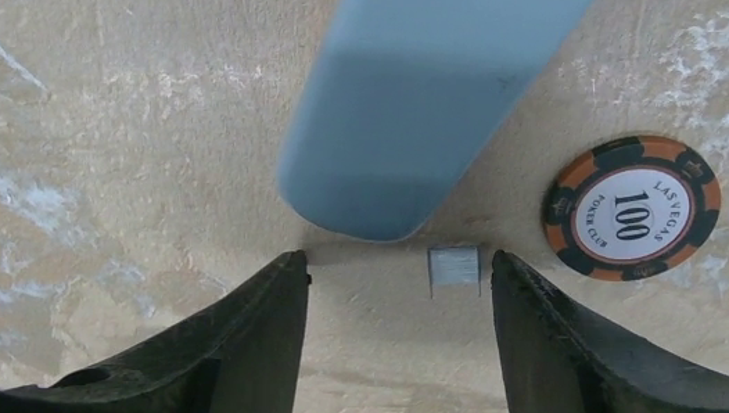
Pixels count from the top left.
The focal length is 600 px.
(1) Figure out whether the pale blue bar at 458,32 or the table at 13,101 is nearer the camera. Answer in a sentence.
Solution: The nearer one is the pale blue bar.
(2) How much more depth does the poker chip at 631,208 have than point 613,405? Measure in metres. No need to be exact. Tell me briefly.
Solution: 0.07 m more distance.
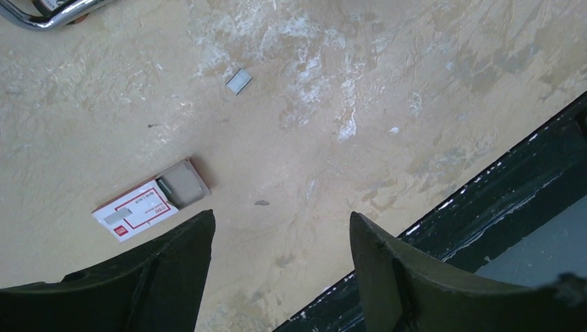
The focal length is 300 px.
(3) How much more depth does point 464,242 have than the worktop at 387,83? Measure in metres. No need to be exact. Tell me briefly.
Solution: 0.08 m more distance.
